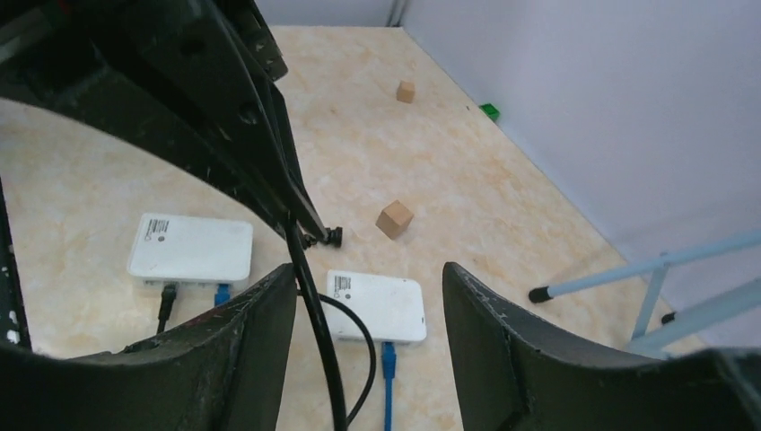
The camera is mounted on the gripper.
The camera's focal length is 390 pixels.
fingertips to the wooden block at (395, 217) along approach axis: 0.219 meters
the wooden block at (395, 217) left-right relation to gripper: right
